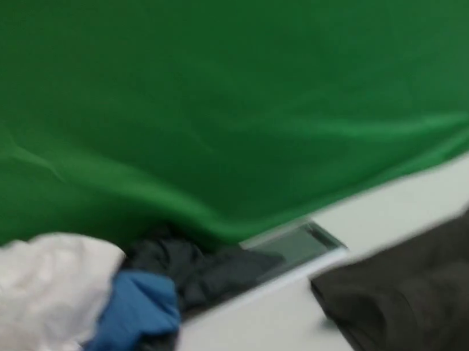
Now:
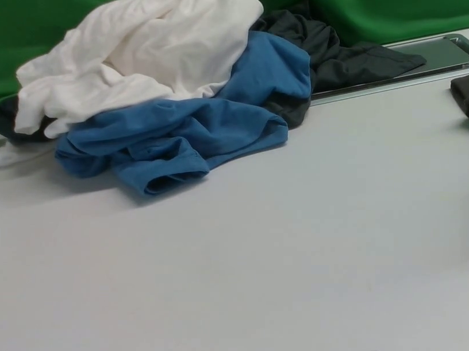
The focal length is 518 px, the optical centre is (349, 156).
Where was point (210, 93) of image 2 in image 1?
[77, 349]
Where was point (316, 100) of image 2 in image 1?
[186, 322]
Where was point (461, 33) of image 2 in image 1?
[312, 217]
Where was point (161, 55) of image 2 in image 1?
[22, 326]
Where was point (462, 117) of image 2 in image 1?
[323, 315]
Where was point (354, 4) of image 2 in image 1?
[211, 216]
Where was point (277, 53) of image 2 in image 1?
[141, 292]
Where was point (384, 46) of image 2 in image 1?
[245, 247]
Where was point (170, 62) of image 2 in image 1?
[32, 328]
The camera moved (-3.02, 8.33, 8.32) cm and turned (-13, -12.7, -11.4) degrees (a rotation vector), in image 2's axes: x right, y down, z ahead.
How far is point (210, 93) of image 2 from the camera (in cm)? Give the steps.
Same point in image 1: (77, 349)
Lens distortion: small
Without the rotation = (77, 349) rotated by (13, 12.7, 11.4) degrees = (201, 175)
Disparity in y = 175 − 93 = 82 px
Pixels from centre = 175 − 156 = 19 px
Depth = (focal length × move down − pixels from centre × move ahead) ÷ disparity = (518 × 8.33 − 19 × 8.32) ÷ 82 = (4314.94 − 158.08) ÷ 82 = 4156.86 ÷ 82 = 50.7 cm
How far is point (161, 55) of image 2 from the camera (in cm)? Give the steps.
Same point in image 1: (22, 326)
Lens distortion: small
Without the rotation = (22, 326) rotated by (13, 12.7, 11.4) degrees = (160, 145)
Disparity in y = 145 − 55 = 90 px
Pixels from centre = 145 − 156 = -11 px
Depth = (focal length × move down − pixels from centre × move ahead) ÷ disparity = (518 × 8.33 − (-11) × 8.32) ÷ 90 = (4314.94 − (-91.52)) ÷ 90 = 4406.46 ÷ 90 = 49.0 cm
